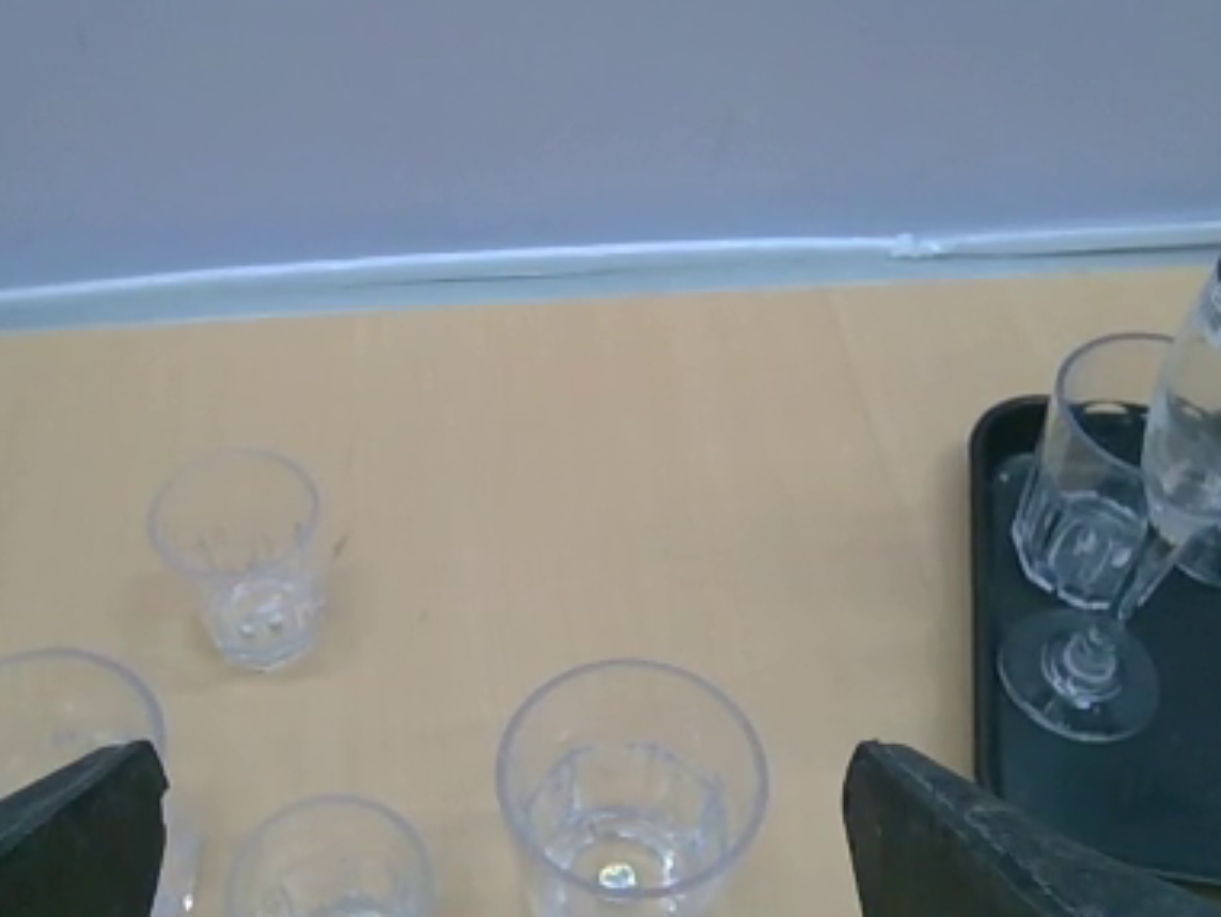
### Nudge the cut tumbler seen at (241, 559) a little leftward in the picture: are the goblet and the cut tumbler seen at (241, 559) then closer together or further apart?
Further apart.

### Which way would a fan aimed from the cut tumbler seen at (241, 559) at the wide tumbler seen at (632, 816) push the air, right or left as seen by the camera?
Right.

### If the small tumbler seen at (328, 912) shifted slightly left in the frame, would the horizontal distance between the small tumbler seen at (328, 912) and the goblet shrink?
No.

### Suppose the wide tumbler seen at (632, 816) gets towed away from the small tumbler seen at (328, 912). Which side of the wide tumbler seen at (632, 816) is at the back, left or right?
Left.

